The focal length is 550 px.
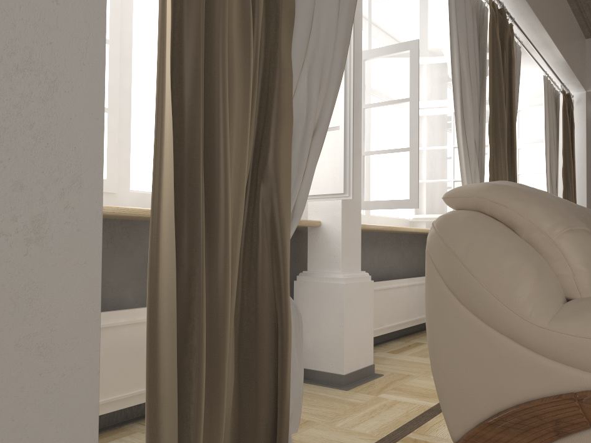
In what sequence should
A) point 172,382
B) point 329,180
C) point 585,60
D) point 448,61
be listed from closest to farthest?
point 172,382 < point 329,180 < point 448,61 < point 585,60

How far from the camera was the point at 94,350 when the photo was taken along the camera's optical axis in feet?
3.21

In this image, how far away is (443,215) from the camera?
1723 millimetres

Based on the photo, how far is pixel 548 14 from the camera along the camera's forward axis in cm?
426

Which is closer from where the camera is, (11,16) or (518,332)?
(11,16)

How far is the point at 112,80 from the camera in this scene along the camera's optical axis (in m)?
2.21

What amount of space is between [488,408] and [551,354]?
23 centimetres

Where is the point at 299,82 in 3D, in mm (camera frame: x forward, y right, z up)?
(1906, 15, 475)

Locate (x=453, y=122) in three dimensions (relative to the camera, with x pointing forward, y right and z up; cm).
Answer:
(442, 126, 79)

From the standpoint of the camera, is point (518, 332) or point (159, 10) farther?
point (518, 332)

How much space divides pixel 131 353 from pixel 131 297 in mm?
231

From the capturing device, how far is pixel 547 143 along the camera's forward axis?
502 cm

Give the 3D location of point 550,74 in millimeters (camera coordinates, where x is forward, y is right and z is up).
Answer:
(5212, 2397, 1386)

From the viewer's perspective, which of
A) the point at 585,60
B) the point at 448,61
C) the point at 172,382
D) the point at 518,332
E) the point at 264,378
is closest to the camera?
the point at 172,382

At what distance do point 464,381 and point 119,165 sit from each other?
1.53 metres

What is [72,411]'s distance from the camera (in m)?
0.94

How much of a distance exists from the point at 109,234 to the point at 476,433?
142 centimetres

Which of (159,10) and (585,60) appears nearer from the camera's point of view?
(159,10)

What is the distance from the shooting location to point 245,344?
1.60 meters

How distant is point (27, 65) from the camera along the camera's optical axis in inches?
35.1

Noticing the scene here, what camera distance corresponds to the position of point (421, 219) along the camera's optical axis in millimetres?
4499

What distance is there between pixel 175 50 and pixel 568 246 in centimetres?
119

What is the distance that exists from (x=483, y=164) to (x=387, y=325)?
3.99ft
